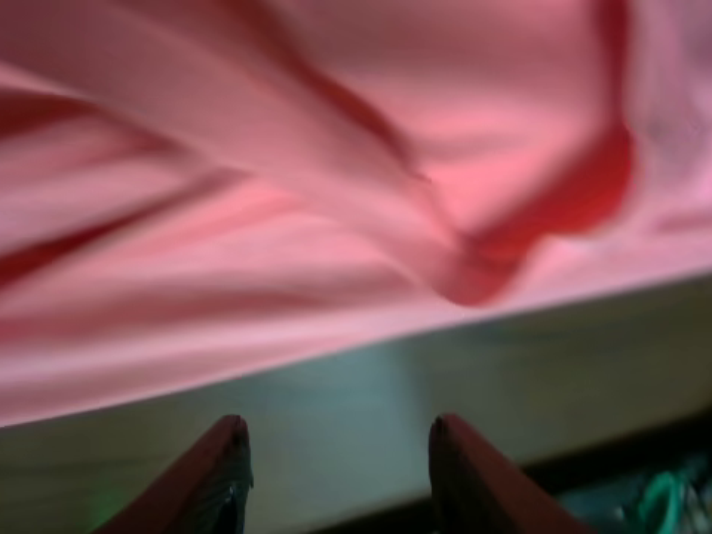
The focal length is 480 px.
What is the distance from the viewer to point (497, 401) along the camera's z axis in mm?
238

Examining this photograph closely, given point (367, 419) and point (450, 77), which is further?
point (367, 419)

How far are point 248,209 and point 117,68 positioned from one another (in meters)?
0.047

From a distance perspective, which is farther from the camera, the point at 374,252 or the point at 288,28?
the point at 374,252

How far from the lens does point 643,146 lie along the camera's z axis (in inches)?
6.03

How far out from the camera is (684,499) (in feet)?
1.028

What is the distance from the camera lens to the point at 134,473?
20.6cm

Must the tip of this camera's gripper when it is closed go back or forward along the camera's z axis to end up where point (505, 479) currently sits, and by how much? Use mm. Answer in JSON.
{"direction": "back", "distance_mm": 28}

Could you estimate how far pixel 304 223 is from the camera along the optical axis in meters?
0.141

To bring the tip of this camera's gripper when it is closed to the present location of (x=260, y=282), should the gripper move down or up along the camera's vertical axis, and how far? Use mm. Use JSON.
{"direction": "up", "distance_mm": 29}

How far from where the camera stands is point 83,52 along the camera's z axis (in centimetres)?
9.9

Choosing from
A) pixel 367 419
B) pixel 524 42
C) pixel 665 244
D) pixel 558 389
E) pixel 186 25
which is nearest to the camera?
pixel 186 25

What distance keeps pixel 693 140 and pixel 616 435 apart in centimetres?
21.2

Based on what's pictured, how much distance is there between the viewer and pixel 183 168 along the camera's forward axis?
0.121 metres

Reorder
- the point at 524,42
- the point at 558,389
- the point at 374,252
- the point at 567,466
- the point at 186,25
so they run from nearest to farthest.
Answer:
the point at 186,25 < the point at 524,42 < the point at 374,252 < the point at 558,389 < the point at 567,466

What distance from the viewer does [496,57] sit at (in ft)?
0.401

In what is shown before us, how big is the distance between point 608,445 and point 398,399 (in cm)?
17.4

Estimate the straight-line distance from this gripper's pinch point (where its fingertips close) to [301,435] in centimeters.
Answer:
13.0

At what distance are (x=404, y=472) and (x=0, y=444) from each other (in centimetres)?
19.0

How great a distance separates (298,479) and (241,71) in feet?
0.667

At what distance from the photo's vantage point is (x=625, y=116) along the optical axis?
14.4 centimetres

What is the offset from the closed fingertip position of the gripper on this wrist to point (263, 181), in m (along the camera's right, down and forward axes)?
(-0.021, -0.057, 0.034)

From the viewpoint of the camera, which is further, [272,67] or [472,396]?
[472,396]

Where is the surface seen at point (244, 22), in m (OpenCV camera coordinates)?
(-0.024, -0.053, 0.103)

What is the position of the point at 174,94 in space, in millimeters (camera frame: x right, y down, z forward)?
(-42, -40, 109)

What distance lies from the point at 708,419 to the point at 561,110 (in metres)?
0.281

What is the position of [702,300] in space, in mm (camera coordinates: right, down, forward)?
(156, 15, 221)
